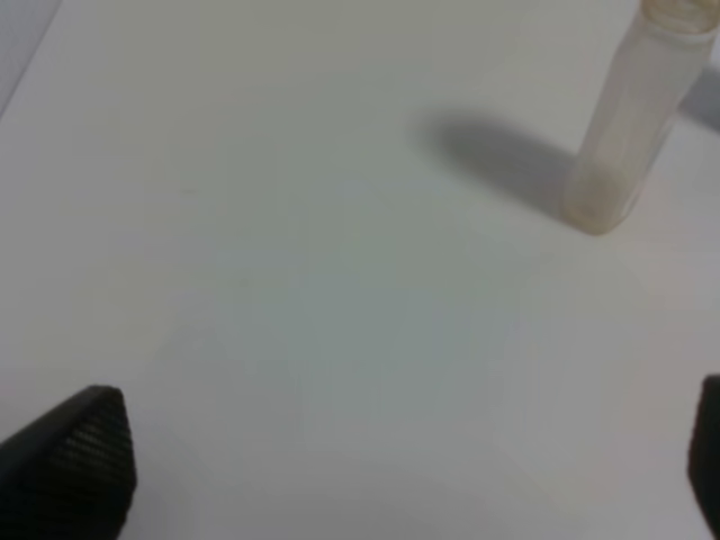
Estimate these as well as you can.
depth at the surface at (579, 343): 349 millimetres
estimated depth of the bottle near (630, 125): 355 millimetres
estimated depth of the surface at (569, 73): 499 millimetres
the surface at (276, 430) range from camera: 315 millimetres
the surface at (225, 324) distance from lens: 353 millimetres
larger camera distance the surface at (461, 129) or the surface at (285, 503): the surface at (461, 129)
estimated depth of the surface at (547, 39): 528 millimetres
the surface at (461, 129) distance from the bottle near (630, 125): 125 millimetres
